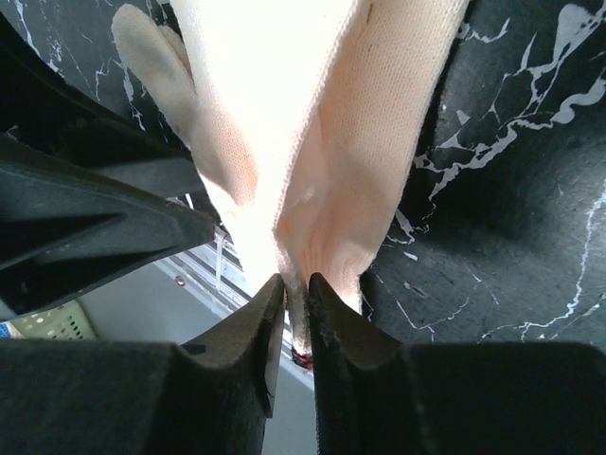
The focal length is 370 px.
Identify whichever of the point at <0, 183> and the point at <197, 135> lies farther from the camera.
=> the point at <197, 135>
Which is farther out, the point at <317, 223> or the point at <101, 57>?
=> The point at <101, 57> is deeper.
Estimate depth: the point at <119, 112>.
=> I'd say 9.2 in.
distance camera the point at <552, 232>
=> The depth is 4.7 in.
